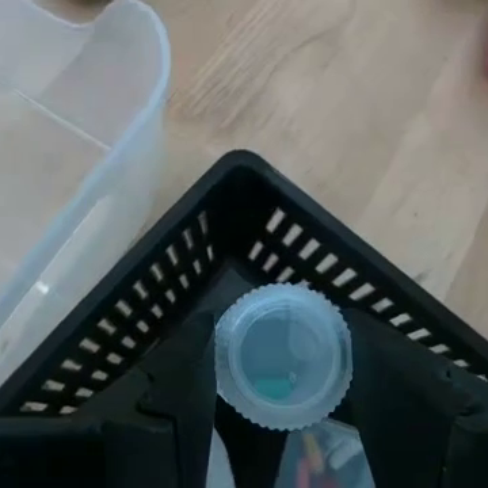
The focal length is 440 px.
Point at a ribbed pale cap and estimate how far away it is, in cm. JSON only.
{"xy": [282, 355], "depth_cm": 9.9}
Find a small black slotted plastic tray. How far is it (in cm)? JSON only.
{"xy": [250, 197], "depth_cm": 13.2}
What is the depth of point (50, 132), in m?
0.176
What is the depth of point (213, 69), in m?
0.193
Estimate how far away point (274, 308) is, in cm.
9.8
